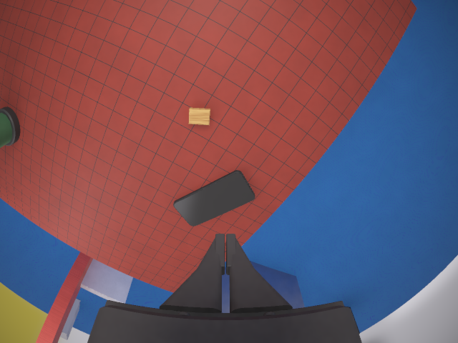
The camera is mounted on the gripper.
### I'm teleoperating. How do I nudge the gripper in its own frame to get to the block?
Left by 3.7 cm, then up by 1.6 cm, then forward by 23.5 cm.

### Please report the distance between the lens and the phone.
40.8 cm.

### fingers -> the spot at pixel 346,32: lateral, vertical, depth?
Right by 20.3 cm, then up by 17.3 cm, then forward by 25.2 cm.

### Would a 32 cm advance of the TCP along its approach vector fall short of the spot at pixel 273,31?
No.

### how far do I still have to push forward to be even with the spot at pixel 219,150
24.8 cm.

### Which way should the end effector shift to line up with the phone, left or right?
Left.

